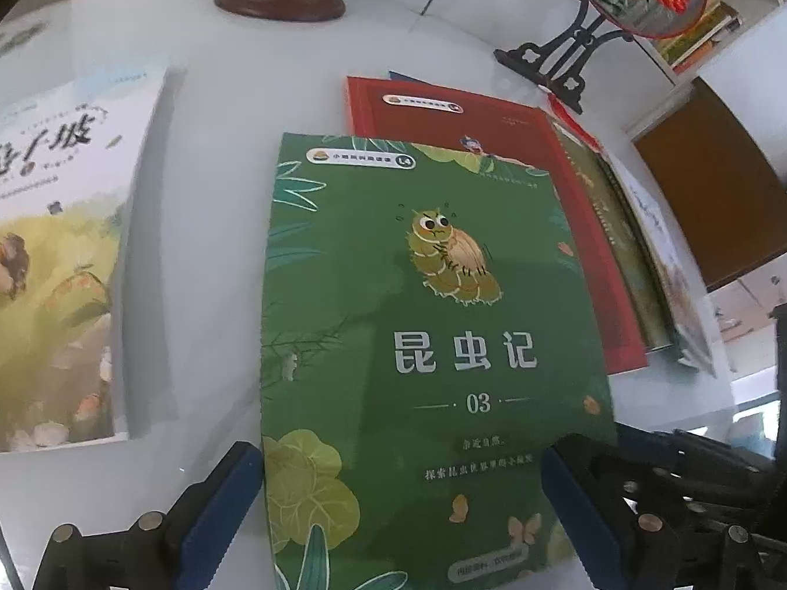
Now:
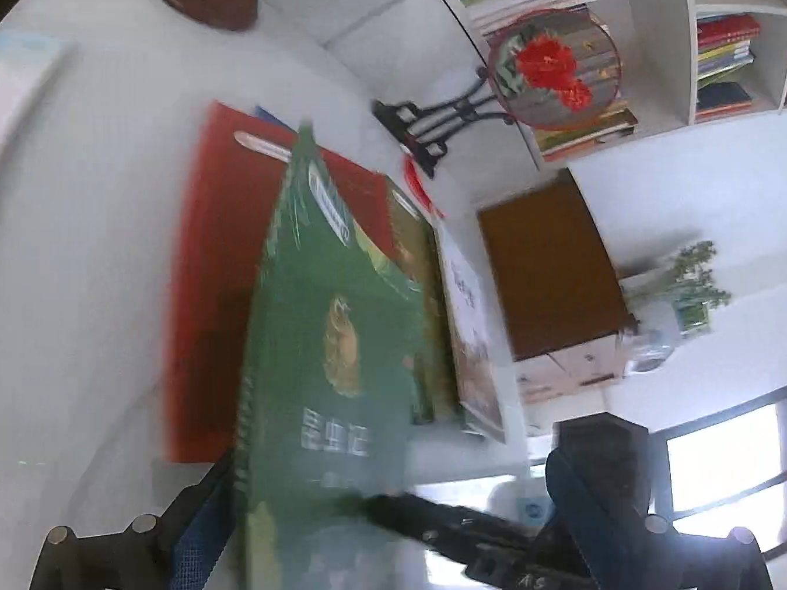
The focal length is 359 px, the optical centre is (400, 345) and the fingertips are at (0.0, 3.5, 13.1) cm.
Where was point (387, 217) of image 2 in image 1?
[560, 147]
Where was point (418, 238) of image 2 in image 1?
[592, 165]
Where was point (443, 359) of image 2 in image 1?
[650, 283]
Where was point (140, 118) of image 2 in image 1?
[275, 105]
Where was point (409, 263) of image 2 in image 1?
[593, 187]
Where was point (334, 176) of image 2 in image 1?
[487, 113]
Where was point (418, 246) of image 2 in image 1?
[595, 173]
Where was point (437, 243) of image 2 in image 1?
[611, 169]
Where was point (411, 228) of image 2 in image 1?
[583, 157]
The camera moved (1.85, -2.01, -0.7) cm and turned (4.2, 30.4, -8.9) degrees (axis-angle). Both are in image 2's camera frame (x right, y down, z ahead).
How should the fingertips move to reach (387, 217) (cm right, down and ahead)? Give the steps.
Match in image 1: (560, 147)
Lens distortion: too large to triangulate
Estimated depth ≈ 28.3 cm
Right of the camera ≈ -1.1 cm
Down from the camera ≈ -10.6 cm
From the fingertips = (right, down, depth) − fingertips = (-1.1, -10.6, 28.3) − (0.0, 3.5, 13.1) = (-1.1, -14.1, 15.2) cm
If I closed now, would that point be between the fingertips? no
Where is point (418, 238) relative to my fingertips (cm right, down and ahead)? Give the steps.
Match in image 1: (592, 165)
Lens distortion: too large to triangulate
Estimated depth ≈ 33.5 cm
Right of the camera ≈ 1.7 cm
Down from the camera ≈ -10.3 cm
From the fingertips = (right, down, depth) − fingertips = (1.7, -10.3, 33.5) − (0.0, 3.5, 13.1) = (1.7, -13.8, 20.4) cm
If I closed now, would that point be between the fingertips? no
